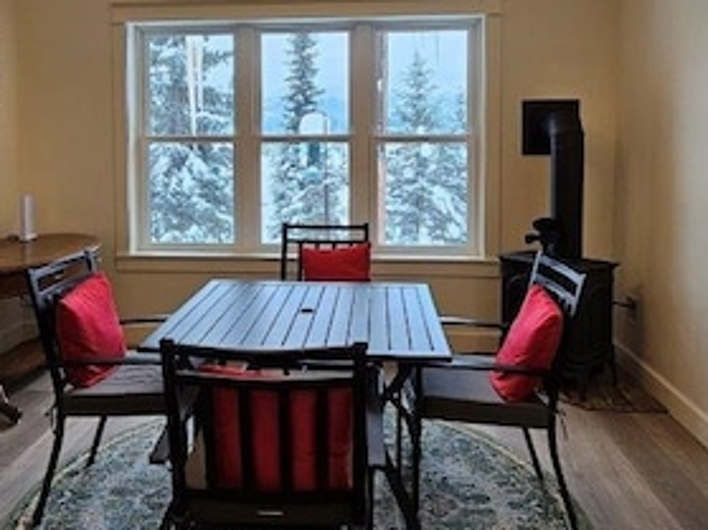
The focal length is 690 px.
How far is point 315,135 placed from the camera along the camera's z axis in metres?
4.19

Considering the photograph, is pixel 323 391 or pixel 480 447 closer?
pixel 323 391

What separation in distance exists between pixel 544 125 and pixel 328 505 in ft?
9.32

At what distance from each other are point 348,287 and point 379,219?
132cm

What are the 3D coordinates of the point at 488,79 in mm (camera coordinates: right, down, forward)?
(773, -1104, 3993)

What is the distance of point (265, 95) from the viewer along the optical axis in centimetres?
419

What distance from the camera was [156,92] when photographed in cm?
422

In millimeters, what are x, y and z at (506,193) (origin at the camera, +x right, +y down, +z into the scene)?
(874, -447, 4111)

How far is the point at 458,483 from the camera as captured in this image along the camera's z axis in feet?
9.17

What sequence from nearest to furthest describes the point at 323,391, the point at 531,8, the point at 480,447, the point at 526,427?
1. the point at 323,391
2. the point at 526,427
3. the point at 480,447
4. the point at 531,8

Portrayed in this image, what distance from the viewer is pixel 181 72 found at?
4.19 m

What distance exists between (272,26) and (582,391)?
2.67 metres

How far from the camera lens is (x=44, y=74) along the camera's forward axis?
4073 mm

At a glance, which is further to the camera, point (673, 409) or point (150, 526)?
point (673, 409)

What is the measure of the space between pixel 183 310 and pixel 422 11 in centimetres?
233

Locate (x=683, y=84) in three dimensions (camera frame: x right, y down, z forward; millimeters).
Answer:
(1495, -846, 3192)

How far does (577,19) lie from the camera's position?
3918mm

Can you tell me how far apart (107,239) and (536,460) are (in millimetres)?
2781

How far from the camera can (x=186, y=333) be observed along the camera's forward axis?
230cm

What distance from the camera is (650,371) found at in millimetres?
3731

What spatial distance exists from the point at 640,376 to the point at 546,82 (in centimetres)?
167

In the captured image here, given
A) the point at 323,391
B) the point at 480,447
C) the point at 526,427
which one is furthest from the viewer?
the point at 480,447

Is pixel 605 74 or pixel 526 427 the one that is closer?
pixel 526 427
